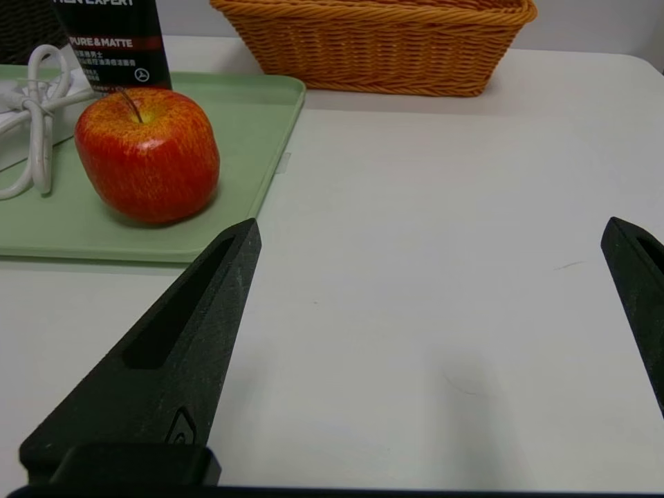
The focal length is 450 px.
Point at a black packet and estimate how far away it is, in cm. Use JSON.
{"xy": [112, 26], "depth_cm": 29.9}
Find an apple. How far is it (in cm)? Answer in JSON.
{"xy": [142, 132], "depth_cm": 24.5}
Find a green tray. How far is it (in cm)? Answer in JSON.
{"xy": [63, 225], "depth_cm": 28.5}
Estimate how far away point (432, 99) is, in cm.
45.3
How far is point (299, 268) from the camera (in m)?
0.27
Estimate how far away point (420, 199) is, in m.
0.32
